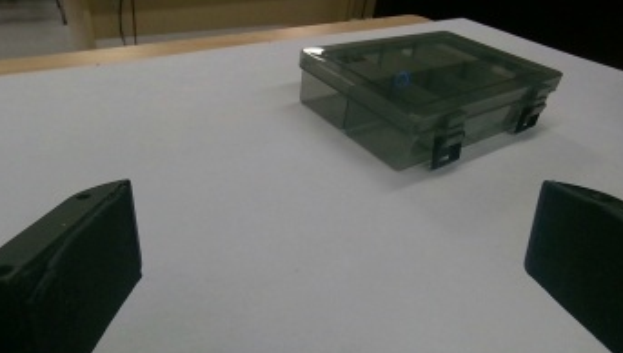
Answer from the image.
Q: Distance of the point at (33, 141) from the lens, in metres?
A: ~0.264 m
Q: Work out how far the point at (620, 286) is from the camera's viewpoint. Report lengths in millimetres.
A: ~72 mm
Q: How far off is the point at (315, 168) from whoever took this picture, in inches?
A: ~10.9 in
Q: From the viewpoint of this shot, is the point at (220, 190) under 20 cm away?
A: no
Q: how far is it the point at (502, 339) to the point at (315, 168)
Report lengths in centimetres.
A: ~14.9 cm
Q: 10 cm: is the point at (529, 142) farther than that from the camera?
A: yes
